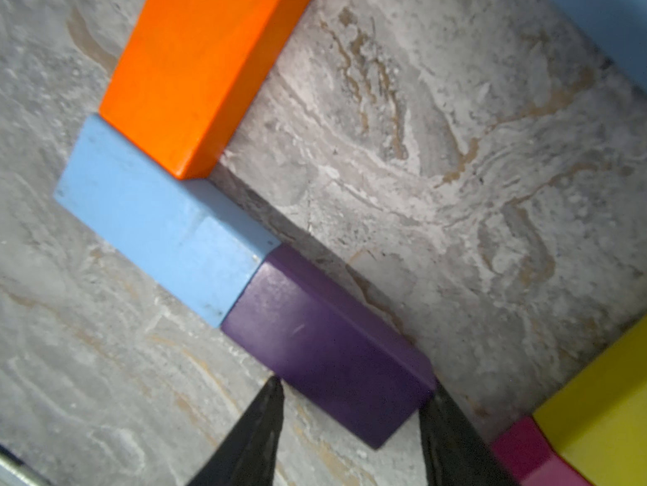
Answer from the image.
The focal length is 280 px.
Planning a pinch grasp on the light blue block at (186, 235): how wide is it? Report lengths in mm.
28 mm

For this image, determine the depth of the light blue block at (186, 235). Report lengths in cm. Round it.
8 cm

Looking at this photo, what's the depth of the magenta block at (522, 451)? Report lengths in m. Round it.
0.09 m

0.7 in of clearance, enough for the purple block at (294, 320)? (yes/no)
No

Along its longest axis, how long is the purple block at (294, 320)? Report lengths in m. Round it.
0.06 m

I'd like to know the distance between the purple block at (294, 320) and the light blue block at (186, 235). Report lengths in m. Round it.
0.04 m

